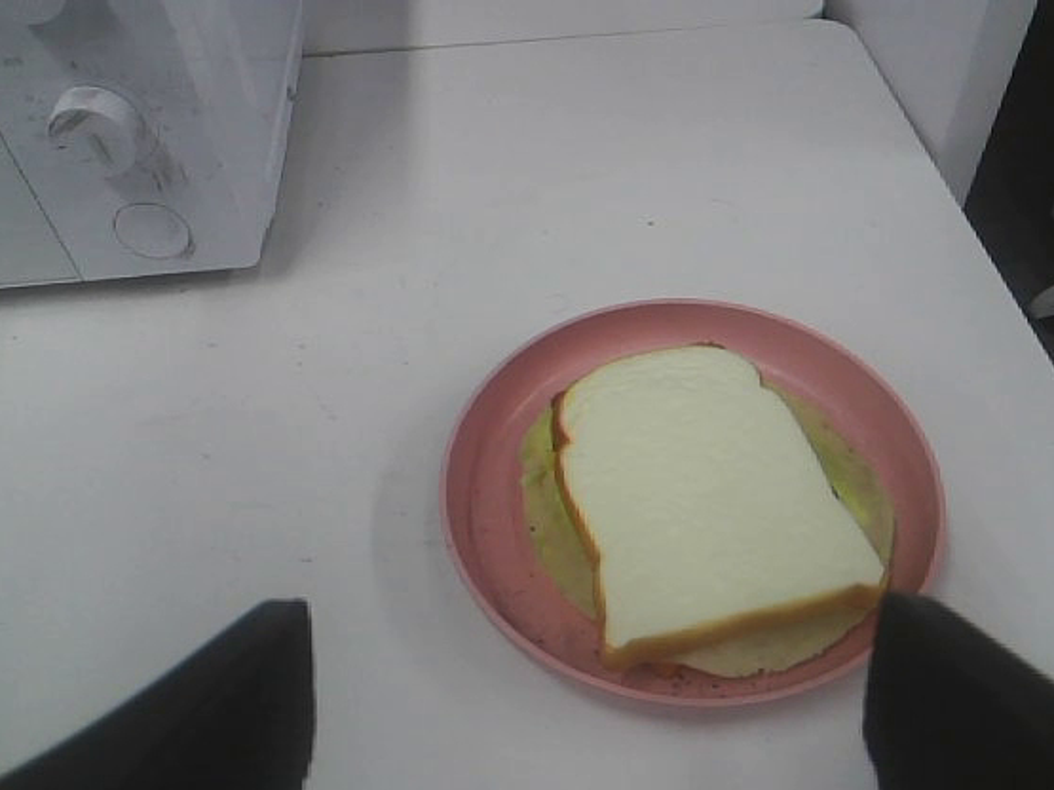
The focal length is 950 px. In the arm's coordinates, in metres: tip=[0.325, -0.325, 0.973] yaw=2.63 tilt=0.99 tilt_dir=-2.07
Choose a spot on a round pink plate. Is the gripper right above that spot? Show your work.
Round pink plate: pixel (492, 542)
Spot straight below the gripper: below the picture
Error right in the picture ≈ -0.039 m
Error up in the picture ≈ 0.149 m
Picture right, in the arm's axes = (cos(yaw), sin(yaw)) = (cos(2.63), sin(2.63)) = (-0.872, 0.490)
Picture up, in the arm's axes = (-sin(yaw), cos(yaw)) = (-0.490, -0.872)
Move = error right · picture right + error up · picture up = -0.039 · (-0.872, 0.490) + 0.149 · (-0.490, -0.872) = (-0.039, -0.149) m
New position = tip + move = (0.325, -0.325) + (-0.039, -0.149) = (0.286, -0.474) m
Length of the move = √((-0.039)² + (-0.149)²) = 0.154 m
Lined up (within 0.02 m)? 0.154 ≥ 0.02, so no
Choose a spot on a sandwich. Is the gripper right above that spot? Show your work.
Sandwich: pixel (715, 498)
Spot straight below the gripper: below the picture
Error right in the picture ≈ 0.051 m
Error up in the picture ≈ 0.146 m
Picture right, in the arm's axes = (cos(yaw), sin(yaw)) = (cos(2.63), sin(2.63)) = (-0.872, 0.490)
Picture up, in the arm's axes = (-sin(yaw), cos(yaw)) = (-0.490, -0.872)
Move = error right · picture right + error up · picture up = 0.051 · (-0.872, 0.490) + 0.146 · (-0.490, -0.872) = (-0.116, -0.102) m
New position = tip + move = (0.325, -0.325) + (-0.116, -0.102) = (0.209, -0.427) m
Length of the move = √((-0.116)² + (-0.102)²) = 0.154 m
Lined up (within 0.02 m)? 0.154 ≥ 0.02, so no
